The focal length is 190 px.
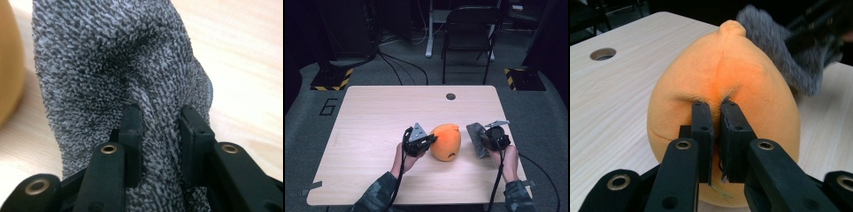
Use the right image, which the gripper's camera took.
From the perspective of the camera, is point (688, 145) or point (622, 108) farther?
point (622, 108)

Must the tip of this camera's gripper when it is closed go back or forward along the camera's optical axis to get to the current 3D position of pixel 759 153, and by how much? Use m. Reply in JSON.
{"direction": "back", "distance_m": 0.045}

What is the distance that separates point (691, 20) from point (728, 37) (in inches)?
16.17

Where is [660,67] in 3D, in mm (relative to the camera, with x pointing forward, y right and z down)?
(336, -91, -69)

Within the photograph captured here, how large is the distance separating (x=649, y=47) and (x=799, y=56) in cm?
28.6

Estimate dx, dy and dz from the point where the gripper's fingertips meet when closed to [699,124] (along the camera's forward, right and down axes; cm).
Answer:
(-3.2, -0.7, 0.2)

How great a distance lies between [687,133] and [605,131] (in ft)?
0.607

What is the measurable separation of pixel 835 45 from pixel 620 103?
28.1cm

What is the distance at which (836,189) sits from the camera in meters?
0.057

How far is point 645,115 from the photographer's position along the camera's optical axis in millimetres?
254

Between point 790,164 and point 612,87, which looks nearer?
point 790,164

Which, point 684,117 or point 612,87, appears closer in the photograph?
point 684,117

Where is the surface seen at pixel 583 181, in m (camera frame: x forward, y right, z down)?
(0.185, -0.130, 0.077)

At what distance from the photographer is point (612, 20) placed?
193.2 centimetres

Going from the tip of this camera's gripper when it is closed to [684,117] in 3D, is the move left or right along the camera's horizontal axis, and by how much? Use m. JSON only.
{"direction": "left", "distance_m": 0.017}

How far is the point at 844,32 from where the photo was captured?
18.5 cm

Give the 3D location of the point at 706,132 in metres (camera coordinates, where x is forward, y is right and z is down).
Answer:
(0.077, -0.002, 0.011)

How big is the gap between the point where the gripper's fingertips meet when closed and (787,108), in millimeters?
45

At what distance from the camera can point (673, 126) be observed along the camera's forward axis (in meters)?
0.109

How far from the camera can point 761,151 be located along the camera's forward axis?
6.9 centimetres

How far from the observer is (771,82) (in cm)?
11.3

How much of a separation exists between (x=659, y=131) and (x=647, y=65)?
0.840 ft

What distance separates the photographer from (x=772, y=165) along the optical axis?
0.062m

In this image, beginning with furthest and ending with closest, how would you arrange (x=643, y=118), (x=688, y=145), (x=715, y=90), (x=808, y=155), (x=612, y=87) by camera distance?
1. (x=612, y=87)
2. (x=643, y=118)
3. (x=808, y=155)
4. (x=715, y=90)
5. (x=688, y=145)

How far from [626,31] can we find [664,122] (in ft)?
1.352

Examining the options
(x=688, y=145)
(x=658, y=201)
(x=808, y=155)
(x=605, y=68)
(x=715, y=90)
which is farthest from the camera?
(x=605, y=68)

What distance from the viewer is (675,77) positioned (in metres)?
0.117
